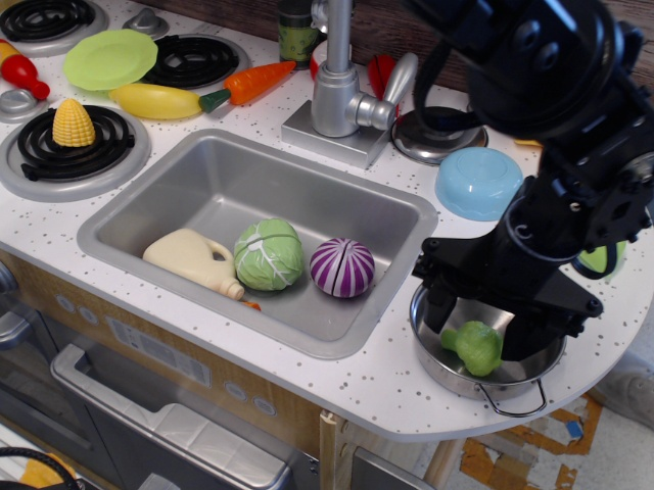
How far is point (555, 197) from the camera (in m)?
0.279
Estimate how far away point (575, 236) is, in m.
0.289
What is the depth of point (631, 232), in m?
0.286
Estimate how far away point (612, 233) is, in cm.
28.0
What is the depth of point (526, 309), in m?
0.353
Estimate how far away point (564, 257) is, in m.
0.296
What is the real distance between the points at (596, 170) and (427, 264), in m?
0.136
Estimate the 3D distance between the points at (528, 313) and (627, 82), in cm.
17.7
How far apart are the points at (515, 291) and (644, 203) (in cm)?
8.8
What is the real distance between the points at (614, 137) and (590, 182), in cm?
2.6
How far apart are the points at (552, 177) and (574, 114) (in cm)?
9.9
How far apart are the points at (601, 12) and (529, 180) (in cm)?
14.7
